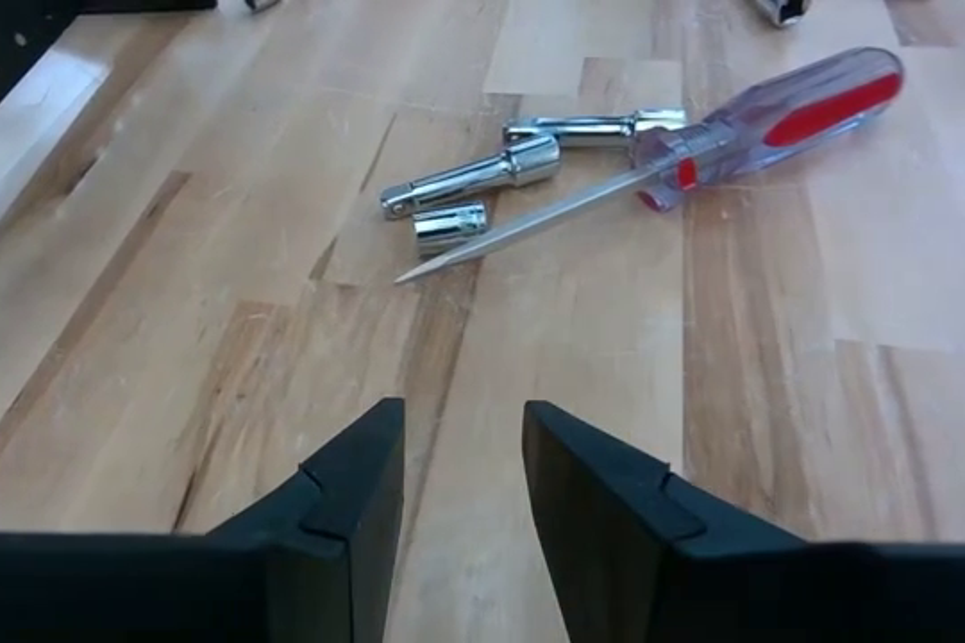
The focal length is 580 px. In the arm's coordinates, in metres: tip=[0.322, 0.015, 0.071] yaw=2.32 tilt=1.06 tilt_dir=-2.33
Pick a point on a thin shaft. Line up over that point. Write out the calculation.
Thin shaft: at (554, 213)
Going straight down, the gripper lands at: (477, 546)
Gap right in the image ≈ 0.039 m
Gap up in the image ≈ 0.117 m
Image right, in the arm's axes = (cos(yaw), sin(yaw)) = (cos(2.32), sin(2.32)) = (-0.681, 0.732)
Image up, in the arm's axes = (-sin(yaw), cos(yaw)) = (-0.732, -0.681)
Move = gap right × image right + gap up × image up = 0.039 × (-0.681, 0.732) + 0.117 × (-0.732, -0.681) = (-0.112, -0.051) m
New position = tip + move = (0.322, 0.015) + (-0.112, -0.051) = (0.210, -0.036) m
Length of the move = √((-0.112)² + (-0.051)²) = 0.123 m
Lined up before moving (within 0.02 m)? 0.123 ≥ 0.02, so no
